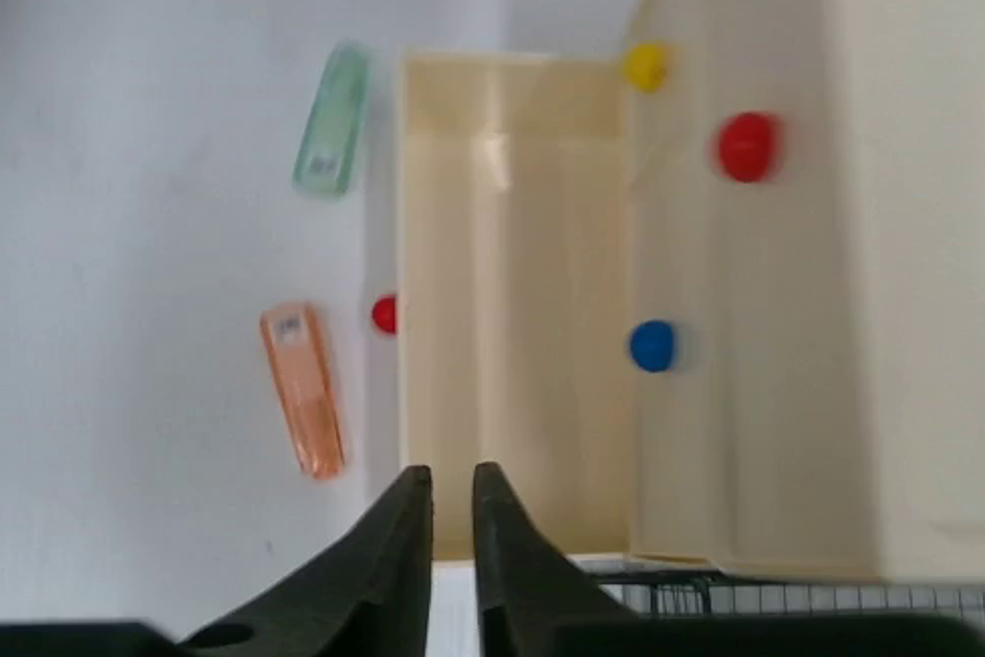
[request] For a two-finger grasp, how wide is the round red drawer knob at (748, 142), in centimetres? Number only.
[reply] 1.5
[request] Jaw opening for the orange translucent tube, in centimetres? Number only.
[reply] 2.5
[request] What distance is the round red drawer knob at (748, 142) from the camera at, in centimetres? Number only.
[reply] 20.9
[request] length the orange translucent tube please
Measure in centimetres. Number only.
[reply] 8.5
